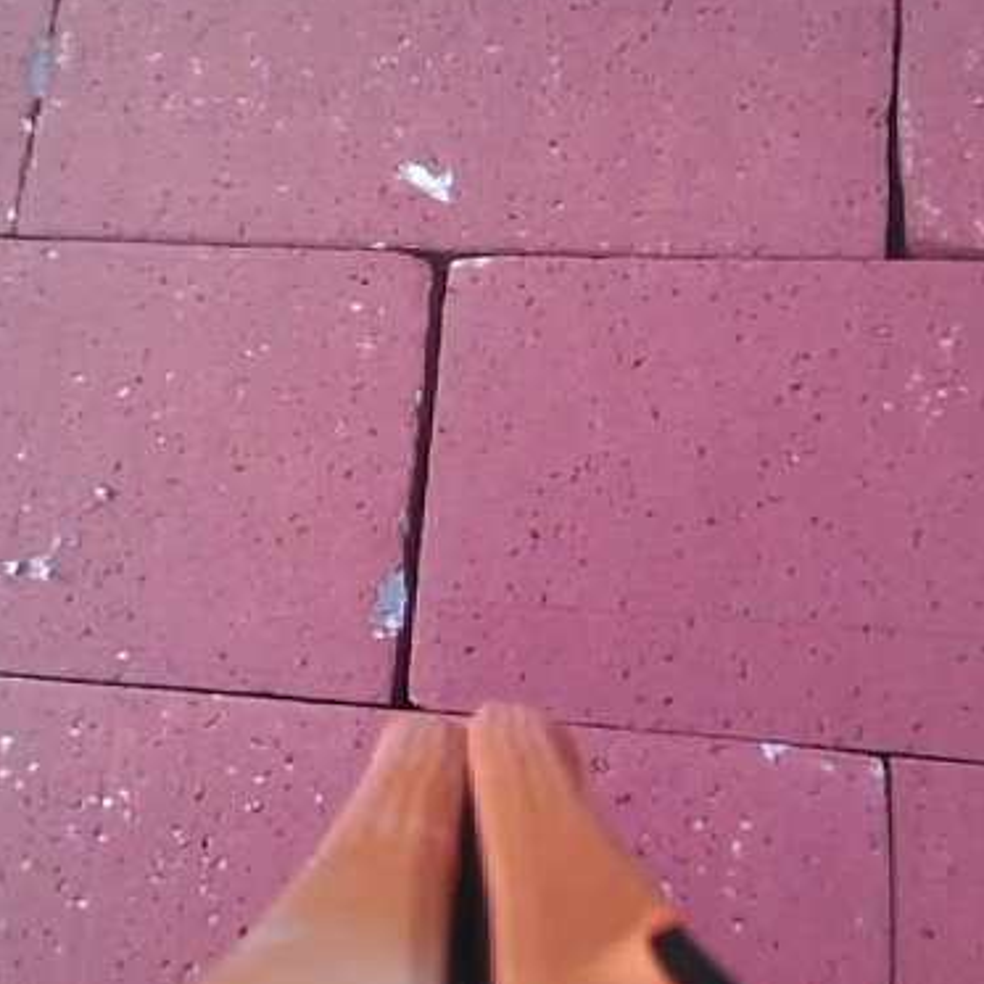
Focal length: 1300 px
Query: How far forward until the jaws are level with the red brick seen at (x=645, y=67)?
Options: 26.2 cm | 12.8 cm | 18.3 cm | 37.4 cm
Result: 26.2 cm
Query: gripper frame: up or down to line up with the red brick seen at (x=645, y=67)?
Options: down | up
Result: up
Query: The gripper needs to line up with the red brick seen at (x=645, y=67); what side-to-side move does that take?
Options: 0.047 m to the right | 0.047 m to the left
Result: 0.047 m to the right
